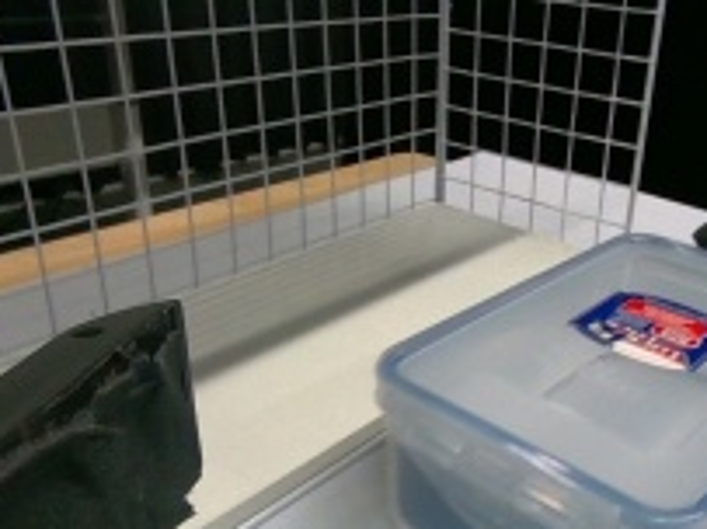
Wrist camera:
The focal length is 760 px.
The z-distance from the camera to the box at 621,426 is 9 inches.
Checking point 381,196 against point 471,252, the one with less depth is point 471,252.
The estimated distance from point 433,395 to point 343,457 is 3 inches.
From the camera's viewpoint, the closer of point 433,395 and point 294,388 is point 433,395.
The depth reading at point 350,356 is 15 inches.
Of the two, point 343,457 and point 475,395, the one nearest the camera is point 475,395.
